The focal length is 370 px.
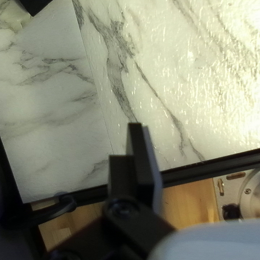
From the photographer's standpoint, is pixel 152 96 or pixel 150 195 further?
pixel 152 96

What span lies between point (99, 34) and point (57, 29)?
0.055 meters

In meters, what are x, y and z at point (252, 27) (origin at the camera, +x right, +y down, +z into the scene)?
(0.160, -0.134, 0.521)

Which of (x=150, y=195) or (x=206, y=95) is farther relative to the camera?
(x=206, y=95)

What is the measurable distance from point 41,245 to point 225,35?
1.400 ft

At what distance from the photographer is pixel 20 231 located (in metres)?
0.591

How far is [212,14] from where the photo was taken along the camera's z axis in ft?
1.679

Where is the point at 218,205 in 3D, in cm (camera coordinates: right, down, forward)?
(13.6, 11.8, 60.1)

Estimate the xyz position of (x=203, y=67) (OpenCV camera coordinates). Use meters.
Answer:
(0.099, -0.085, 0.532)

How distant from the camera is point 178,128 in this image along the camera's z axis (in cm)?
55.6

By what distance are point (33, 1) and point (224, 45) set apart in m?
0.256

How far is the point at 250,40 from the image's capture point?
20.70 inches

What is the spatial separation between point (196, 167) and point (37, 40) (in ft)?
0.956

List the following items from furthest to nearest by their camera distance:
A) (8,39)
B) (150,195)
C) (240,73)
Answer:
(240,73) → (8,39) → (150,195)

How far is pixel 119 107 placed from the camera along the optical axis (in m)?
0.541

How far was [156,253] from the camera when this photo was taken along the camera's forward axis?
0.271ft

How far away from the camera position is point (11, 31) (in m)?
0.500

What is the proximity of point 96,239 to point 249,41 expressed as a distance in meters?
0.478

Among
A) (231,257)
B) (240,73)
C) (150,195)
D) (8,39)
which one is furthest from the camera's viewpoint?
(240,73)

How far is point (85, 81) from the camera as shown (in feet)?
1.727

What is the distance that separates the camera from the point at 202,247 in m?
0.078

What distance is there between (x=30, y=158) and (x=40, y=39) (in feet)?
0.572

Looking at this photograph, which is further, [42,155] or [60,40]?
[42,155]
